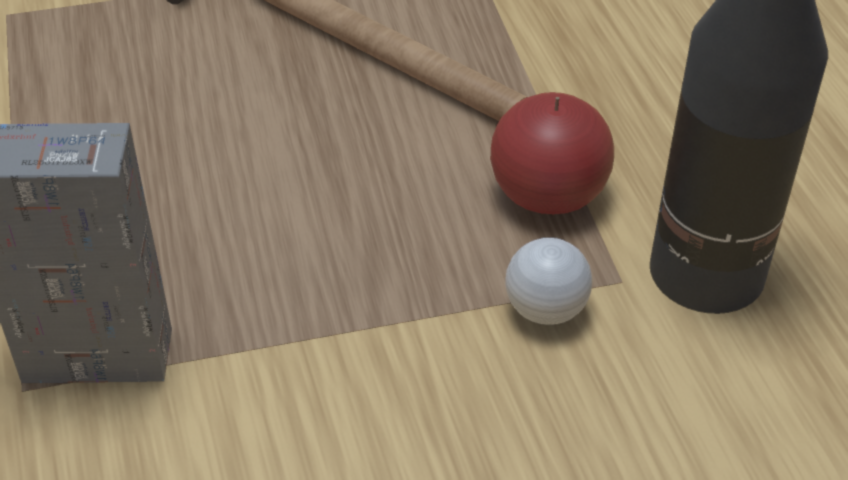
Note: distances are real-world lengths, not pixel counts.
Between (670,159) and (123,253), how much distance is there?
1.074 ft

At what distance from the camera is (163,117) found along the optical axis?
986 millimetres

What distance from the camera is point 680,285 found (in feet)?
2.790

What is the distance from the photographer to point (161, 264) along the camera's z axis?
0.884m

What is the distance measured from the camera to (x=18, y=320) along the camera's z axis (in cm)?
77.3

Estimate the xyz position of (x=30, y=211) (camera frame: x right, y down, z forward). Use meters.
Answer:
(-0.208, -0.015, 0.709)

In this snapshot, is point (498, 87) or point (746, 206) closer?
point (746, 206)

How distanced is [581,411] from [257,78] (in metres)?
0.381

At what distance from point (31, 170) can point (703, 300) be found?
1.370 feet

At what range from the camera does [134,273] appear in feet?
2.446

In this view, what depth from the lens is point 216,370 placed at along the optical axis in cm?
82.4

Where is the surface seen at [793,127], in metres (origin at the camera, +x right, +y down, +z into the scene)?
(0.207, -0.063, 0.750)

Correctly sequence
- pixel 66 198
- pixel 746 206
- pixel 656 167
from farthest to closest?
pixel 656 167, pixel 746 206, pixel 66 198

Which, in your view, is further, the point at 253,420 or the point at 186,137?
the point at 186,137

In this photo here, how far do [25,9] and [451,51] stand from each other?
0.346m

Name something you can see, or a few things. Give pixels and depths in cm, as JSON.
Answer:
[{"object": "ball", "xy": [548, 281], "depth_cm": 81.1}]

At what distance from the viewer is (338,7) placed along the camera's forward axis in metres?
1.037

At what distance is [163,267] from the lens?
88.2cm
